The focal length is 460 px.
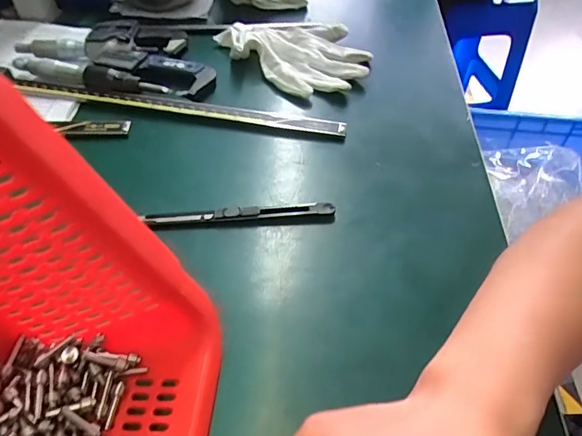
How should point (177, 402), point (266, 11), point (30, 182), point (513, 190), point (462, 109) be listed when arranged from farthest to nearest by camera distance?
point (513, 190) → point (266, 11) → point (462, 109) → point (177, 402) → point (30, 182)

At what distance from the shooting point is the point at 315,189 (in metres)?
0.353

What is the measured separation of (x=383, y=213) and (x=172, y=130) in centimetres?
18.7

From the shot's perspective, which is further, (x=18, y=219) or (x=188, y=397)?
(x=188, y=397)

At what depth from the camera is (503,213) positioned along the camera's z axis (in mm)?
702

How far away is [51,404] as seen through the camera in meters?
0.228

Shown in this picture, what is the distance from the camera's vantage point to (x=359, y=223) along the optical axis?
0.335 metres

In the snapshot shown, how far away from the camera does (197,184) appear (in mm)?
367

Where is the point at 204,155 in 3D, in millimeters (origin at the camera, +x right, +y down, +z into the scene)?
(-72, -52, 380)

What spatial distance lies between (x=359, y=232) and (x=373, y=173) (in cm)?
5.9

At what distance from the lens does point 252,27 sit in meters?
0.461

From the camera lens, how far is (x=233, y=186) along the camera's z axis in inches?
14.58

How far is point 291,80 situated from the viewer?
0.421 m

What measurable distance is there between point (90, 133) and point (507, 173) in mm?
603

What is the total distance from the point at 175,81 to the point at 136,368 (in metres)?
0.273

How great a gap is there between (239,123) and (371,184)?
0.127 meters

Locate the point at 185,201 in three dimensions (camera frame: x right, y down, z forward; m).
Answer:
(-0.083, -0.013, 0.362)

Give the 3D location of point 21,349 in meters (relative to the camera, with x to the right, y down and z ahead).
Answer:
(-0.141, 0.069, 0.241)

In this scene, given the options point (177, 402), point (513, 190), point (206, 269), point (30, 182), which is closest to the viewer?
point (30, 182)

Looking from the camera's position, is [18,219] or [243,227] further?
[243,227]

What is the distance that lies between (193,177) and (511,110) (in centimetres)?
156.6

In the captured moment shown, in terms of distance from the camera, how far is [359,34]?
0.688 m

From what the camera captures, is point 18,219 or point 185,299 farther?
point 185,299
